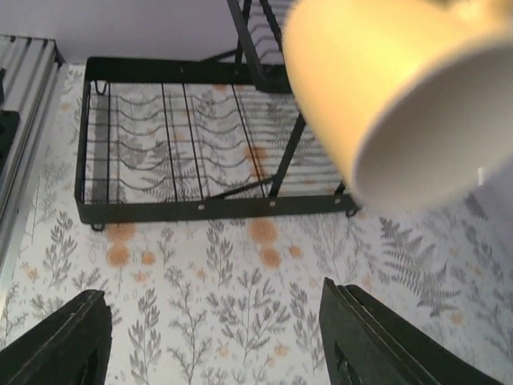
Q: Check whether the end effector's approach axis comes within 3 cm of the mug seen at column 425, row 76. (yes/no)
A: No.
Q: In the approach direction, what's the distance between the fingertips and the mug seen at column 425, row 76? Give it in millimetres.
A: 48
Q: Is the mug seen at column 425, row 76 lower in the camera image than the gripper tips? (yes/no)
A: No.
